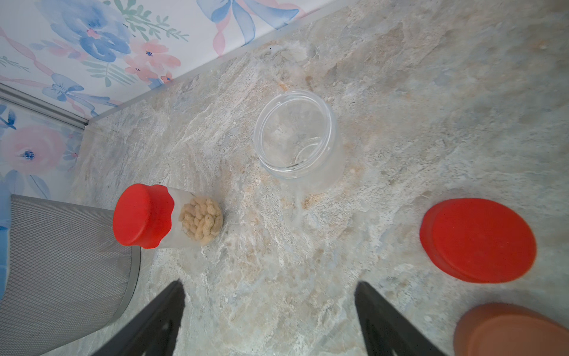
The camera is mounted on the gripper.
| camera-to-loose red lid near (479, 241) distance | 168 mm. |
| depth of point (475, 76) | 220 mm. |
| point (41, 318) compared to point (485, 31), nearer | Point (485, 31). |
